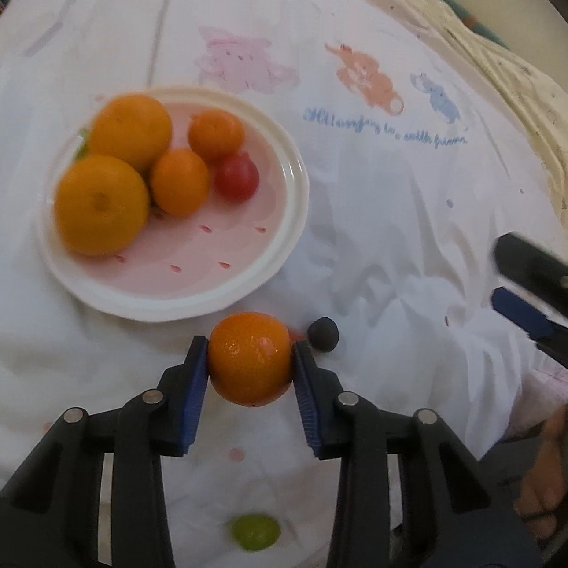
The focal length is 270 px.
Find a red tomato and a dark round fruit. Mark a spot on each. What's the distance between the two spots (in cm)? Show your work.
Red tomato: at (237, 180), depth ≈ 17.7 cm
Dark round fruit: at (323, 334), depth ≈ 17.3 cm
Gap across the image ≈ 11.9 cm
Depth gap = 17.7 − 17.3 = 0.4 cm
Straight-line distance = √(gap across the image² + depth gap²) = √(11.9² + 0.4²) = 11.9 cm
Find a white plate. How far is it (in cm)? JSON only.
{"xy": [282, 242], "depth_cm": 17.2}
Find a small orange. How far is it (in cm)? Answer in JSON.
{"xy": [249, 359], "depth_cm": 10.6}
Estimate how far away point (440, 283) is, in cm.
21.1
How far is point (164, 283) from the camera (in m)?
0.169
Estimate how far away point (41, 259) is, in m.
0.144
